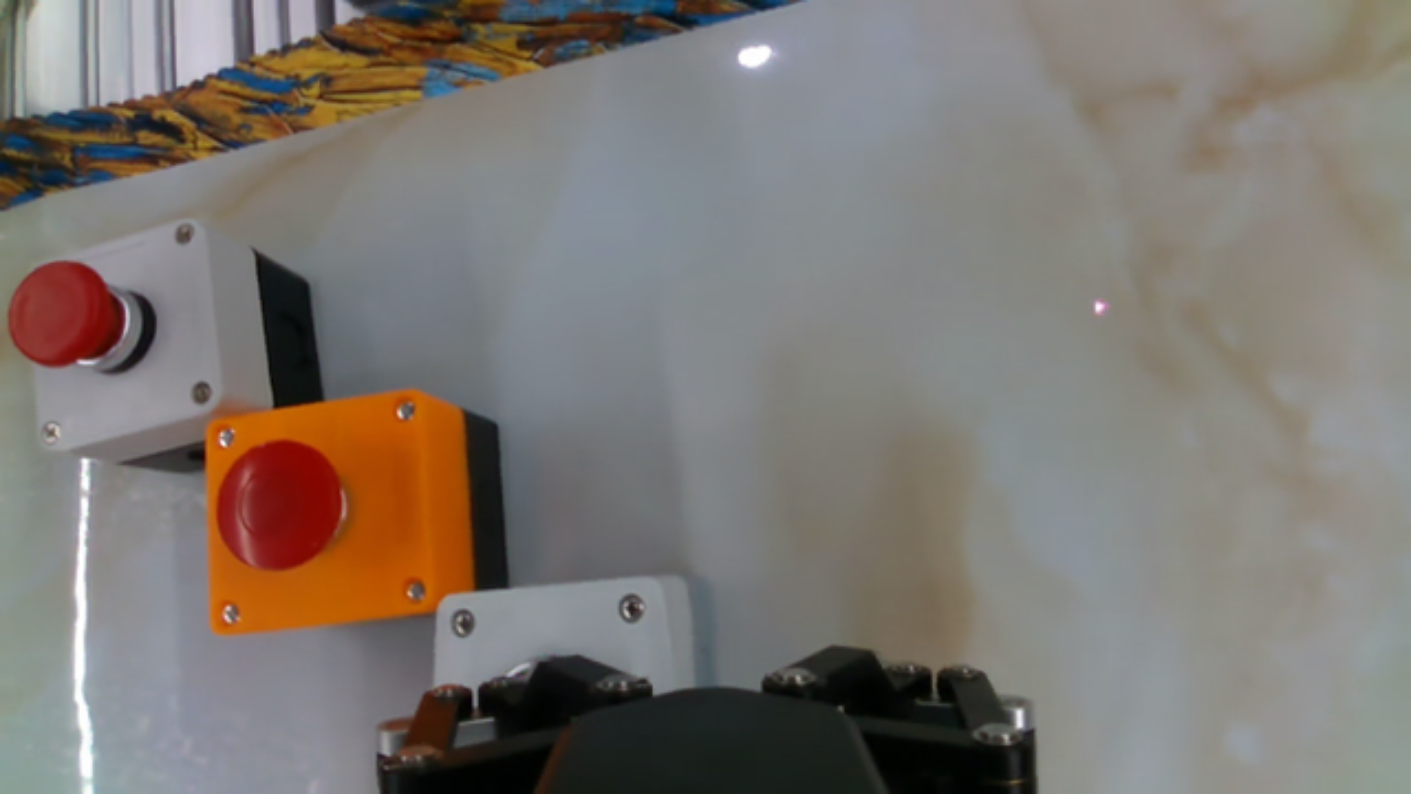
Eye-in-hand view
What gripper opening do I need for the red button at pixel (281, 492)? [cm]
4.0 centimeters
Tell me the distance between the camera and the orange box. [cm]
32.3 centimeters
